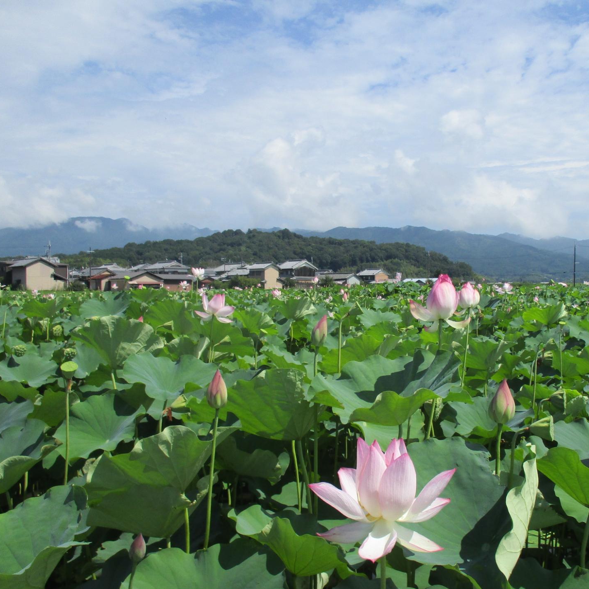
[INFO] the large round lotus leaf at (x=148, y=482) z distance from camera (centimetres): 114.8
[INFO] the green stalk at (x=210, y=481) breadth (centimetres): 1.0
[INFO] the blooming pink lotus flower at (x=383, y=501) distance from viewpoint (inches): 41.8
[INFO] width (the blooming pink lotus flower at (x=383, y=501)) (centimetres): 22.3
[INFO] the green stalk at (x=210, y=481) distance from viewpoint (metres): 1.137
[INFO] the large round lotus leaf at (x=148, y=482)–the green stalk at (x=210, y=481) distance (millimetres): 121
